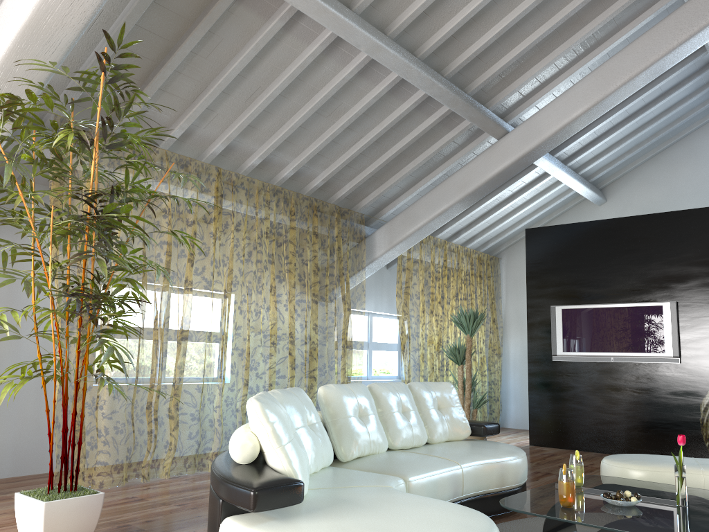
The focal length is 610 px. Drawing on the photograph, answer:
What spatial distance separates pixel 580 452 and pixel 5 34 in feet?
21.1

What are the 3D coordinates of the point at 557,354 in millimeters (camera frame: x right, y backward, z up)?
(2346, -7113, -1023)

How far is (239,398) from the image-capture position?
9.44m

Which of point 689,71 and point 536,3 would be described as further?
point 689,71

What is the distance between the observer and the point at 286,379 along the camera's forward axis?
10302mm

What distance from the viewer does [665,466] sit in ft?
12.2

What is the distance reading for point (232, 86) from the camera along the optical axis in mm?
4754

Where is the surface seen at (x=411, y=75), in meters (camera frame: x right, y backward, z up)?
(0.46, -4.93, 1.53)

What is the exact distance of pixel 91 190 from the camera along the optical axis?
2.89m

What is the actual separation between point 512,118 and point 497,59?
941mm

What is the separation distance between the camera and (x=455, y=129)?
6.27m

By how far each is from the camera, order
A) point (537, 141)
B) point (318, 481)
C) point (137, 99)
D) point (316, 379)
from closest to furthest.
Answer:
point (318, 481)
point (137, 99)
point (537, 141)
point (316, 379)

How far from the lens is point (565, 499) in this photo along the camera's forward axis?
9.03 ft

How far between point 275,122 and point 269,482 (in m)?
3.75

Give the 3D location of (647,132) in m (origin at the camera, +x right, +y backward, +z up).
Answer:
(3.73, -7.82, 1.70)

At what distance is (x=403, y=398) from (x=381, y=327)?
15.6ft

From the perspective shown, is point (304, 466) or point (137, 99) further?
point (137, 99)

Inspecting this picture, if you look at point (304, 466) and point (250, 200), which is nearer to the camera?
point (304, 466)

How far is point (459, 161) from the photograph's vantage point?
266 inches

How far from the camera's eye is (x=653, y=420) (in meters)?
6.43

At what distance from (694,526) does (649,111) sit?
5.90 meters

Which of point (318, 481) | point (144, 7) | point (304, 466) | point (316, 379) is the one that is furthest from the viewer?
point (316, 379)

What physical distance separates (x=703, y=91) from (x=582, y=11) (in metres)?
2.82
